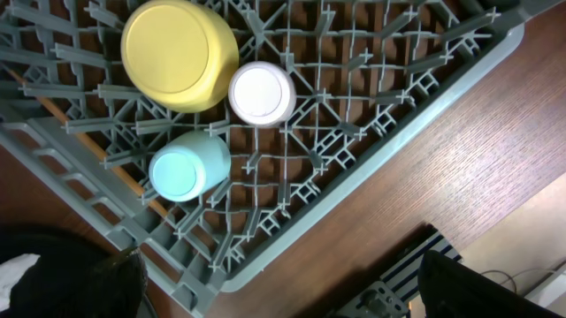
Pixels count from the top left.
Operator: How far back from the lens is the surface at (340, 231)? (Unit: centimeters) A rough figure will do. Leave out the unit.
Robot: 40
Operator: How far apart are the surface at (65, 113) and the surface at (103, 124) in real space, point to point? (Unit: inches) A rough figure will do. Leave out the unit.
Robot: 3
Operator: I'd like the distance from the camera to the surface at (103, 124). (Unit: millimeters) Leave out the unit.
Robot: 347
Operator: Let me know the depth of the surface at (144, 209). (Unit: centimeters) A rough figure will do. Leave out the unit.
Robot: 37
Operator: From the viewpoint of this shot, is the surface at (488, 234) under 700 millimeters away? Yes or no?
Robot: No.
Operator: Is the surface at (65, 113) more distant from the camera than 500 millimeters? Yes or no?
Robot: No.
